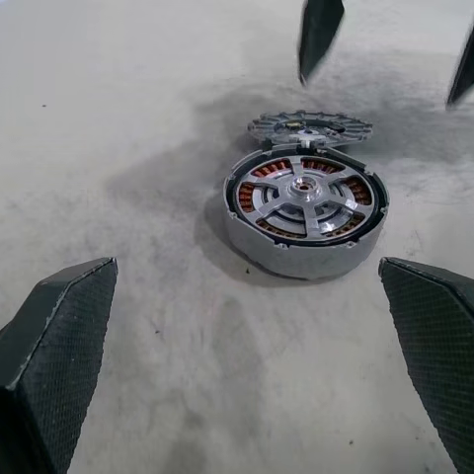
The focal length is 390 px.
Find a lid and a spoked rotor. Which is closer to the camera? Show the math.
Lid: at (311, 127), depth ≈ 28.7 cm
Spoked rotor: at (302, 193), depth ≈ 21.4 cm
Comparison: 21.4 < 28.7
Answer: spoked rotor
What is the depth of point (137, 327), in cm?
19.3
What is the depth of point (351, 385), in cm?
16.3
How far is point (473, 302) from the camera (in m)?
0.070
